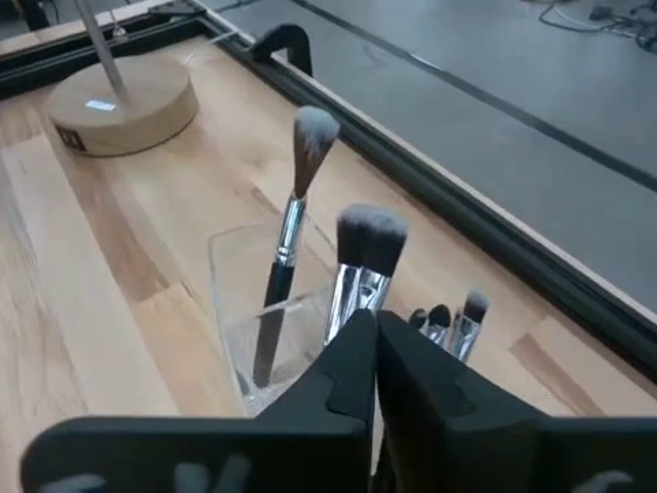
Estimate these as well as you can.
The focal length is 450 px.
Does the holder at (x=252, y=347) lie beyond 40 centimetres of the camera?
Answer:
No
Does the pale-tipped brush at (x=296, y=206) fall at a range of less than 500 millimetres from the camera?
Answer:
Yes
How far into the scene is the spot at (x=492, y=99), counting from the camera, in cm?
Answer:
About 203.2 centimetres.
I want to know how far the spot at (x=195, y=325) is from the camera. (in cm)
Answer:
Looks like 29.2 centimetres.
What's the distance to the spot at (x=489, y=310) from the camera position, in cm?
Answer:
Roughly 28.8 centimetres from the viewpoint.
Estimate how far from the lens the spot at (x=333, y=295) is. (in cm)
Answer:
The camera is 19.7 centimetres from the spot at (x=333, y=295).
